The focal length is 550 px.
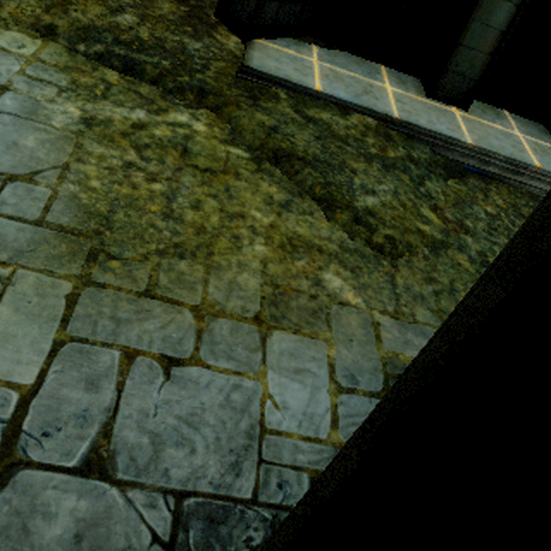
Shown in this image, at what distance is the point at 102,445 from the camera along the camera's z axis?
322cm

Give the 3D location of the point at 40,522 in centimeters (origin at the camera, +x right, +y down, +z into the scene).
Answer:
(-119, 126, 284)

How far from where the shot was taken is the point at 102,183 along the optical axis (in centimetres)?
486

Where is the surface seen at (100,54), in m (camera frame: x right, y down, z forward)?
(-1.96, -2.50, 6.34)

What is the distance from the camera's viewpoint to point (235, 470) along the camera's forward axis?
11.0 ft

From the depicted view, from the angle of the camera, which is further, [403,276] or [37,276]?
[403,276]

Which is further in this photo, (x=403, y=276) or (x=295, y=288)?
(x=403, y=276)

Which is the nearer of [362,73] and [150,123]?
[150,123]

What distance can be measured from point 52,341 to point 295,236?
7.93 ft

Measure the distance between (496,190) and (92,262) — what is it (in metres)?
5.53

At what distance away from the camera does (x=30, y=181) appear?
4.59 m

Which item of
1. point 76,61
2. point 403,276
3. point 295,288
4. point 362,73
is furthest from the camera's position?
point 362,73

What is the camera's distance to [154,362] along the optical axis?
12.3 feet

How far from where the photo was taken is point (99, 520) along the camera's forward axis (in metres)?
2.93

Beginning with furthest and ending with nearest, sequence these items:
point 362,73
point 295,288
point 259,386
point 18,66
point 362,73, point 18,66, point 295,288, point 259,386

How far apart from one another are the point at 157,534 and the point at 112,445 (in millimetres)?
580

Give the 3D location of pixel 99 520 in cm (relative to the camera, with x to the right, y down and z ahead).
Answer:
(-92, 130, 293)

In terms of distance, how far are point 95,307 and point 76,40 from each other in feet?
12.8

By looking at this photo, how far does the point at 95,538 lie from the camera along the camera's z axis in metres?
2.87

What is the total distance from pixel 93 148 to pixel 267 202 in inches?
66.3

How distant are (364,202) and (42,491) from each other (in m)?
4.08

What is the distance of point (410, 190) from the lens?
6.47m

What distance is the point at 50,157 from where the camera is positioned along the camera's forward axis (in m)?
4.89
